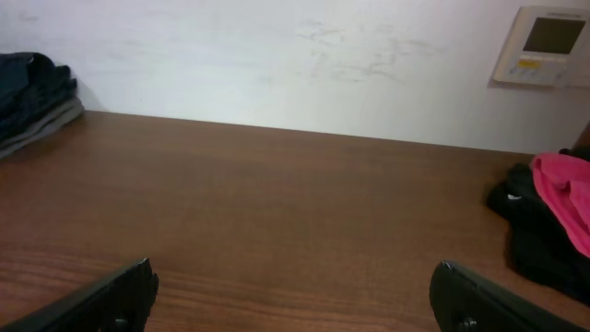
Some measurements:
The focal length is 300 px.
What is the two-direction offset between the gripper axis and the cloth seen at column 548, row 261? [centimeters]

right: 28 centimeters, down: 16 centimeters

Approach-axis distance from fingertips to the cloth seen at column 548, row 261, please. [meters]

0.19 meters

